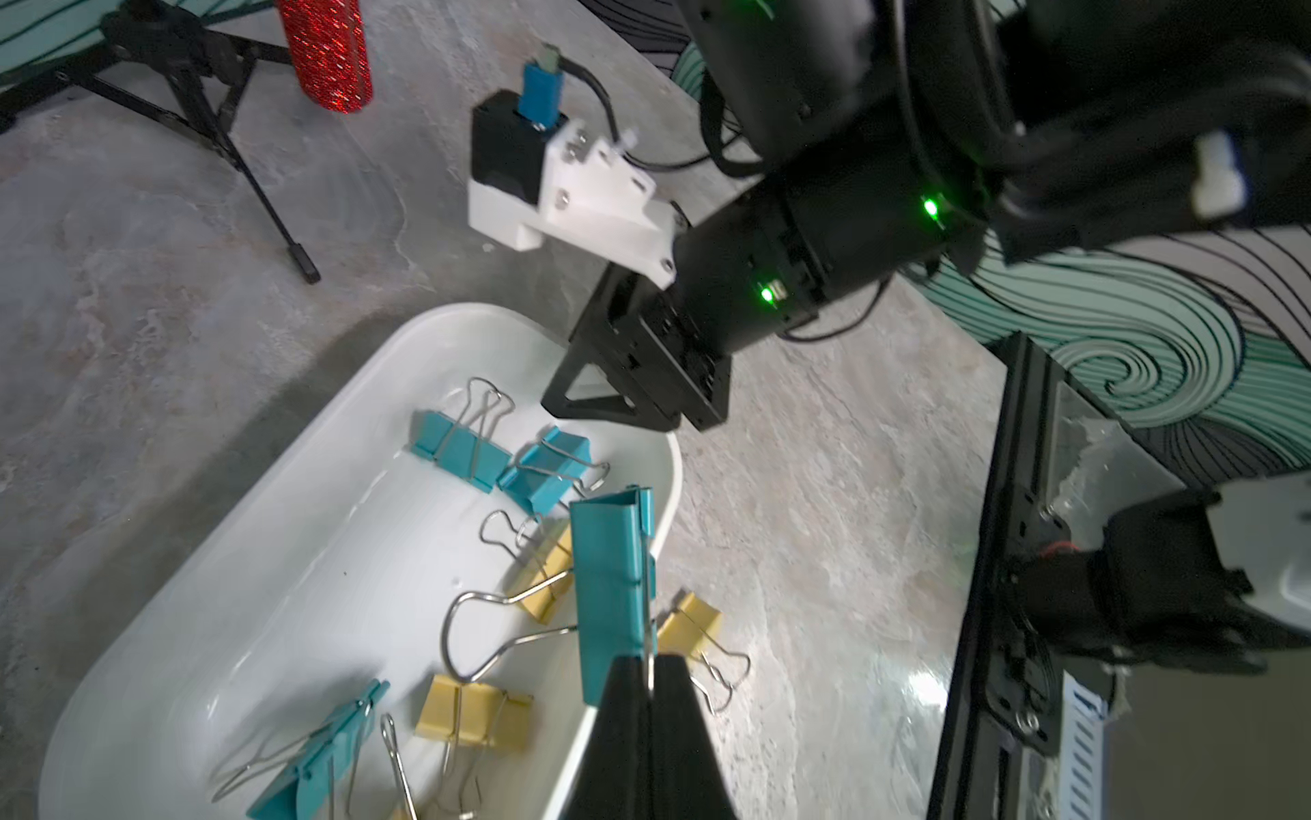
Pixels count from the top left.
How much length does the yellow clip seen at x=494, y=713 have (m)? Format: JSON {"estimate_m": 0.052}
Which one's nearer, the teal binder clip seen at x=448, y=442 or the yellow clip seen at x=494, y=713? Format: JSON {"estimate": "yellow clip"}
